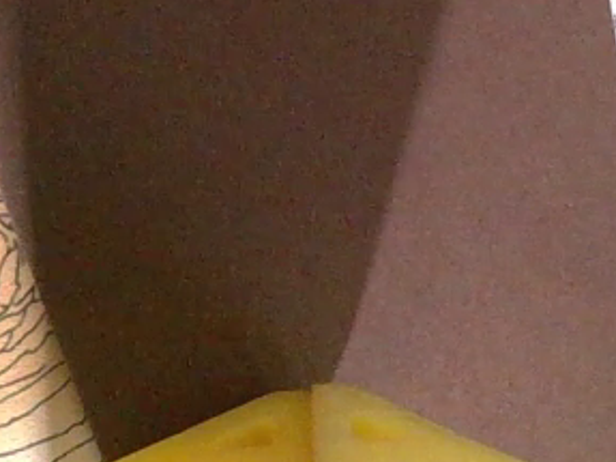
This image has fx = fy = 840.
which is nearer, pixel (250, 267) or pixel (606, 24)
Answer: Pixel (250, 267).
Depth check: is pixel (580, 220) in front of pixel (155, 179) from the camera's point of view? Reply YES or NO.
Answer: NO.
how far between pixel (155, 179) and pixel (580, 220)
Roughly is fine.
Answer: 7 cm.
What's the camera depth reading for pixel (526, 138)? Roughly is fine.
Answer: 11 cm.
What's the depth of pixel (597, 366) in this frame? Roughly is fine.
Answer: 13 cm.
